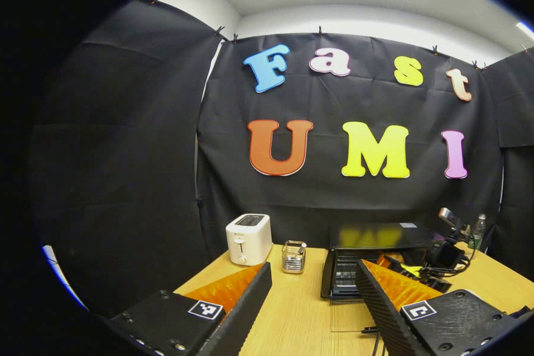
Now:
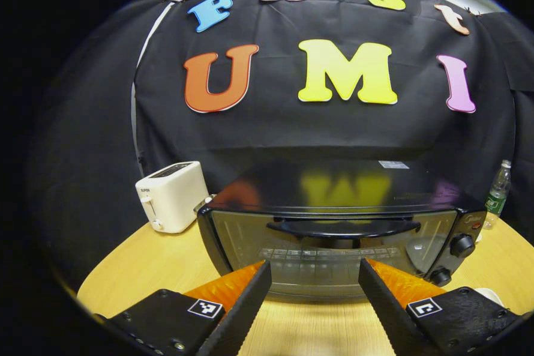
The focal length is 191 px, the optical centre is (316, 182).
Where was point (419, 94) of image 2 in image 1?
[425, 168]
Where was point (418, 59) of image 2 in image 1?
[427, 136]
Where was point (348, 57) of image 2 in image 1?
[377, 140]
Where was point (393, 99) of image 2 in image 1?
[406, 174]
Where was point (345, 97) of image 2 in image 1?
[374, 173]
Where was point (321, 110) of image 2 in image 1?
[357, 182]
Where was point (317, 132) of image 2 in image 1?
[354, 199]
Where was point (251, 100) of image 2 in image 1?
[305, 170]
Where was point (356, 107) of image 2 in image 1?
[381, 180]
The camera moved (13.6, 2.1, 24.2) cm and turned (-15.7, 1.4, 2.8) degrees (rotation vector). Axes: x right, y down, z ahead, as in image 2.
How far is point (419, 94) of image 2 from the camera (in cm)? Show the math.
In image 1: (425, 168)
Lens distortion: too large to triangulate
Estimated depth ≈ 50.2 cm
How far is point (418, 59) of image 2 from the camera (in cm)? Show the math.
In image 1: (427, 136)
Lens distortion: too large to triangulate
Estimated depth ≈ 46.0 cm
